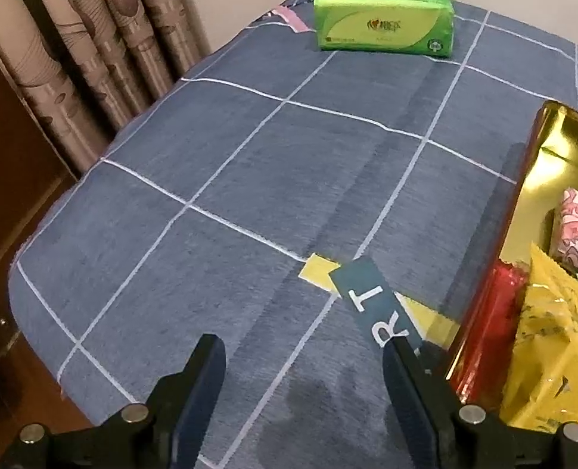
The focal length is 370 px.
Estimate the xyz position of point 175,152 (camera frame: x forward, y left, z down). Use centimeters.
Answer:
(29.0, 9.5, -6.9)

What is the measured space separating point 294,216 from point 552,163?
0.664ft

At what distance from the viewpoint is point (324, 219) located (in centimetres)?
22.9

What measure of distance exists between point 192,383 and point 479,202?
0.208m

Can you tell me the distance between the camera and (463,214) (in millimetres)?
215

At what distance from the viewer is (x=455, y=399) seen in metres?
0.077

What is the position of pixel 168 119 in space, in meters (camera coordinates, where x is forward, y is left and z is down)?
(0.317, 0.113, -0.107)

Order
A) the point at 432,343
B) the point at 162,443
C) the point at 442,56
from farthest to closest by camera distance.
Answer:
the point at 442,56
the point at 432,343
the point at 162,443

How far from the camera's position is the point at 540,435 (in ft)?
0.206

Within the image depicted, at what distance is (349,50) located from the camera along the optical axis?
1.100 ft

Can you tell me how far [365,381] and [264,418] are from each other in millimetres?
54

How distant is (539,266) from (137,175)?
0.935ft

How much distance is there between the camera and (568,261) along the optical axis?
0.569 feet

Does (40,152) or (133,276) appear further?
(40,152)

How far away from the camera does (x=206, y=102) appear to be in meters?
0.321

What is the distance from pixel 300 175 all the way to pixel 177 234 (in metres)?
0.093

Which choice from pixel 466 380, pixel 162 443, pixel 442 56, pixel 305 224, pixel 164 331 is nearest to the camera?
pixel 162 443

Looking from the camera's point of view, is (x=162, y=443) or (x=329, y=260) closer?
(x=162, y=443)

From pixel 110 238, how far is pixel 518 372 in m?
0.267

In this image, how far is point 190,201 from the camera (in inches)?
10.11

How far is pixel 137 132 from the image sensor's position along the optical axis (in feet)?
1.039

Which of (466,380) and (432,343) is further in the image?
(432,343)

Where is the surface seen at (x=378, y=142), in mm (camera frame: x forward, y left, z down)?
(258, -65, -68)
